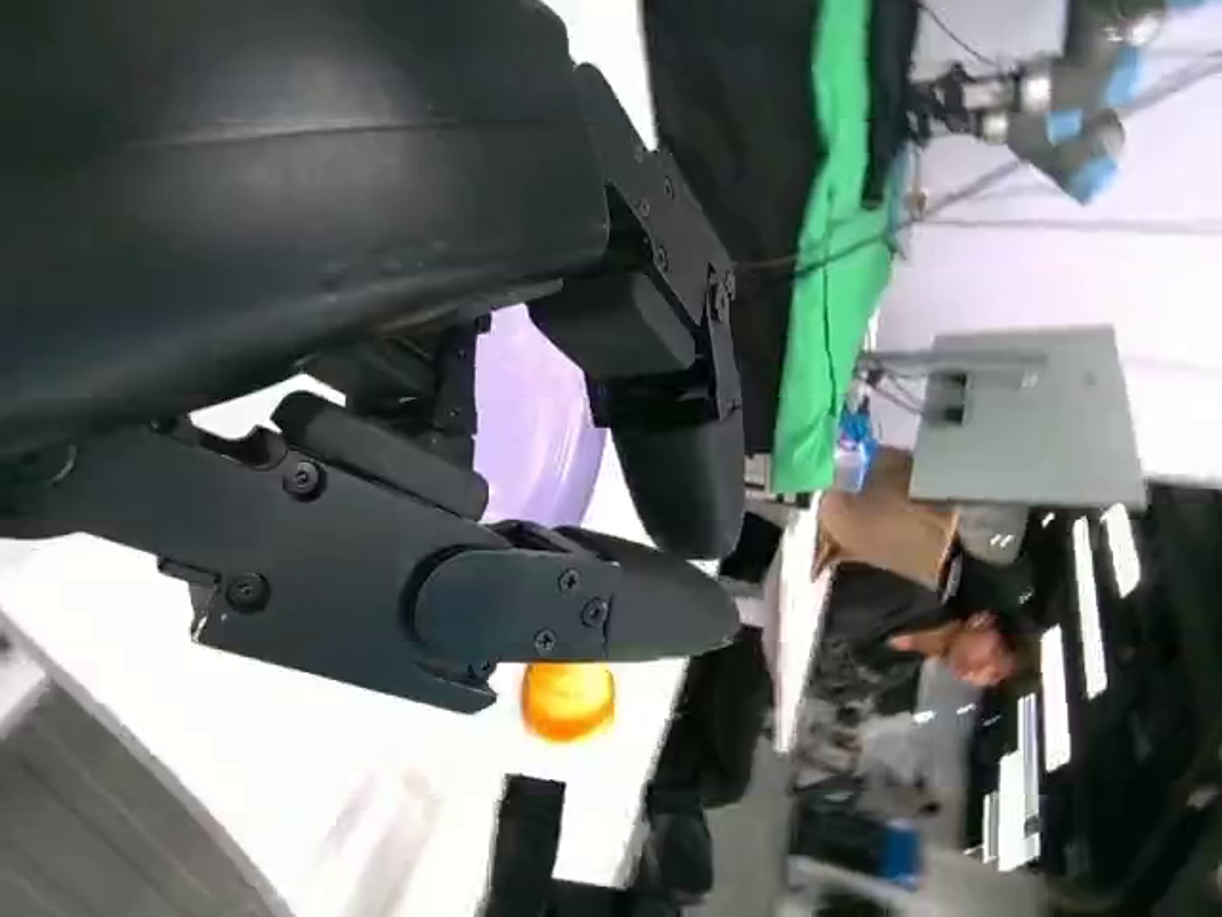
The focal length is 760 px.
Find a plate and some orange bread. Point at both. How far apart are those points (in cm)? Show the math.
Plate: at (545, 409), depth: about 45.5 cm
Orange bread: at (568, 702), depth: about 46.9 cm
Difference in the image plane: about 18.2 cm
Depth difference = 46.9 - 45.5 = 1.4 cm
Straight-line distance = sqrt(difference in the image plane^2 + depth difference^2) = sqrt(18.2^2 + 1.4^2) = 18.3 cm
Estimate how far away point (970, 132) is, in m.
1.19
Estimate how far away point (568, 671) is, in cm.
47.4
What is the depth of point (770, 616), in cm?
131.9
